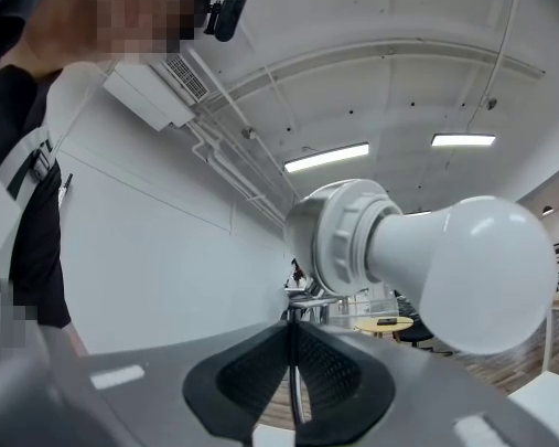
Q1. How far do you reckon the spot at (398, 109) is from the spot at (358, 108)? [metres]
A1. 0.69

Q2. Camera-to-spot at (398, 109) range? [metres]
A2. 2.06

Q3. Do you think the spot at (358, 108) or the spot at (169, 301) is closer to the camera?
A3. spot at (169, 301)

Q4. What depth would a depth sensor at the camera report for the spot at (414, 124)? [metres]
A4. 2.23

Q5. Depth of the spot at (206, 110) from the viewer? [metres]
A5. 1.93

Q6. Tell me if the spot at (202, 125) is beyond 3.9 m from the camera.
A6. No

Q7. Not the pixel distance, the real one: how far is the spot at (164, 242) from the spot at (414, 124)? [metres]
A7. 4.31

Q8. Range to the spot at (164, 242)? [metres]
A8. 1.84

